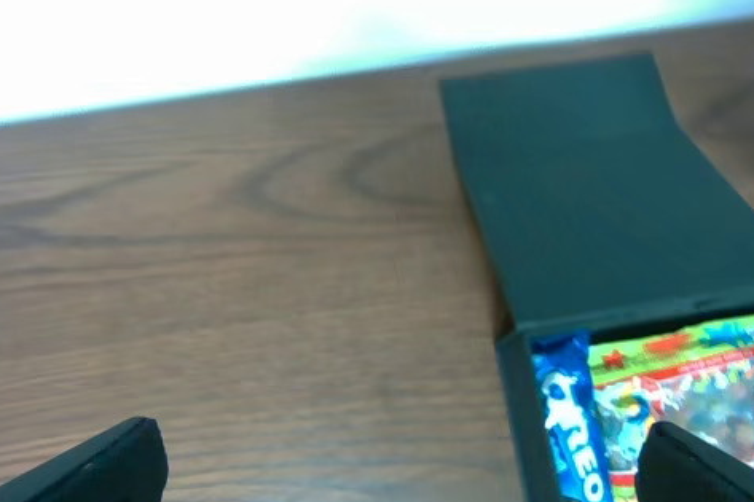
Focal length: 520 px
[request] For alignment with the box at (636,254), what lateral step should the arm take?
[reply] Right: 16.6 cm.
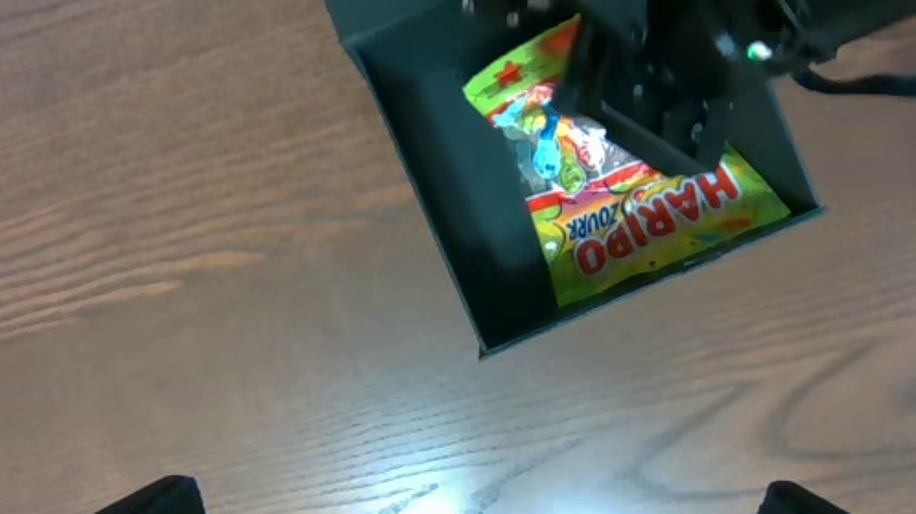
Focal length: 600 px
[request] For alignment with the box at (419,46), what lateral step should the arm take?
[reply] Left: 3.2 cm.
